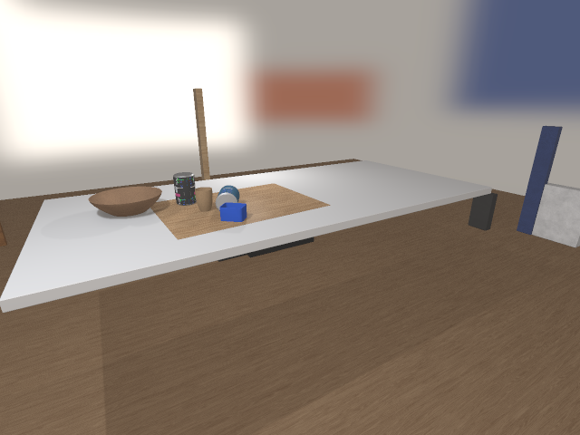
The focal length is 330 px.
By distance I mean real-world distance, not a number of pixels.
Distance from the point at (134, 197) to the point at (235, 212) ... 450 millimeters
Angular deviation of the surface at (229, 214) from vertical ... 0°
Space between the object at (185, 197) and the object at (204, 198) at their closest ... 59 millimeters
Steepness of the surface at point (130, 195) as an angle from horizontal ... 47°
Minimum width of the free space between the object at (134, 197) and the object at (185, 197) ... 45 millimeters
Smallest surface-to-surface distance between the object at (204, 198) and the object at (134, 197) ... 120 millimeters
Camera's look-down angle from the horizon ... 20°
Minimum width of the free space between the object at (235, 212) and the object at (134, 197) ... 236 millimeters
